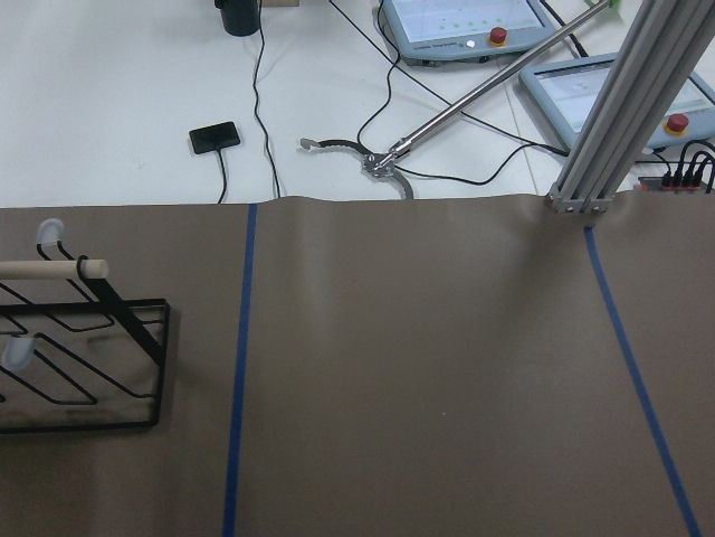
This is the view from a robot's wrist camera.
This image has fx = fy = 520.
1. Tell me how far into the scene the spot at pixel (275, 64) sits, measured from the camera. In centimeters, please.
95.1
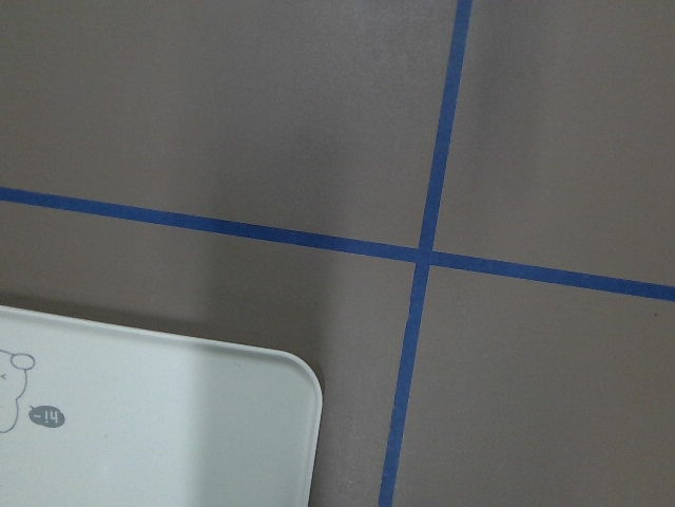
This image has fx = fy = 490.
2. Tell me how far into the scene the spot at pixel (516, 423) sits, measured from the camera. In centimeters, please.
34.5
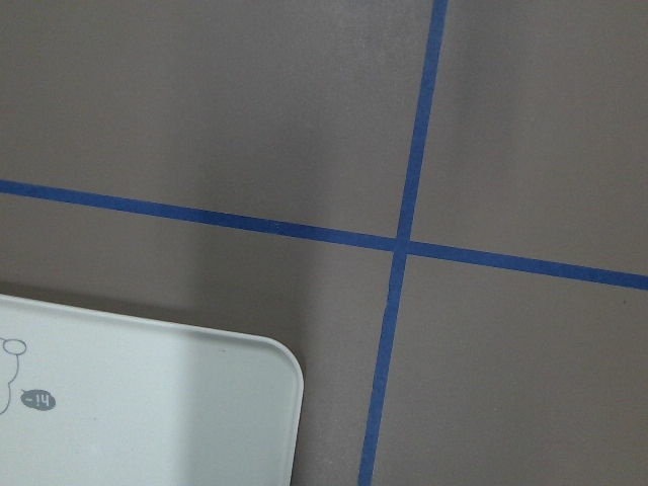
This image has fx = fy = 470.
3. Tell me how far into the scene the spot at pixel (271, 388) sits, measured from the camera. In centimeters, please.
34.9
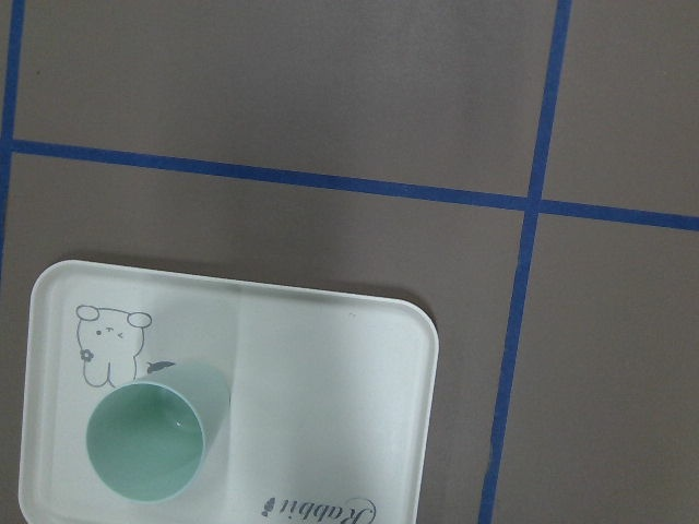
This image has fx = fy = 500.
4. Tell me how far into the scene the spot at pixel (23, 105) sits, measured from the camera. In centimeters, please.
38.0
